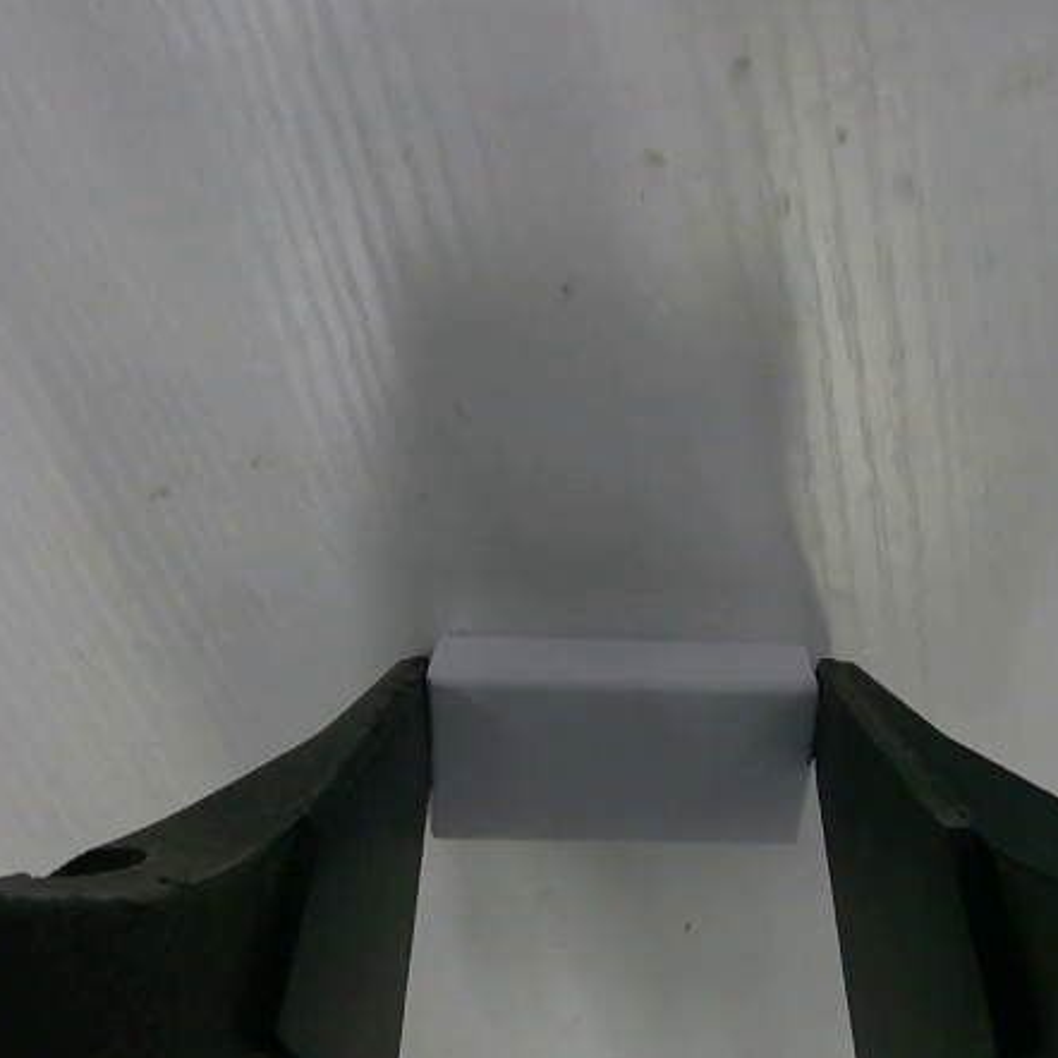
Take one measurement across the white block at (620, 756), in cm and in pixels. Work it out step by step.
Physical size ≈ 3.0 cm
Edge pixels: (620, 840), (622, 643)
Size in the image = √((622 − 620)² + (840 − 643)²) = 197 px
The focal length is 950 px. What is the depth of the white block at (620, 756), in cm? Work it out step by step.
Distance from the camera = focal length × physical size / size in the image = 950 × 3.0 / 197 = 14.5 cm
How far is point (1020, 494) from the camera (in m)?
0.14
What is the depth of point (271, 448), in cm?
13.4
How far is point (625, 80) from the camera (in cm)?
11.8
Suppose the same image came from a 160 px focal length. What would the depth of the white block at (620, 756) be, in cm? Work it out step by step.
Distance from the camera = focal length × physical size / size in the image = 160 × 3.0 / 197 = 2.4 cm
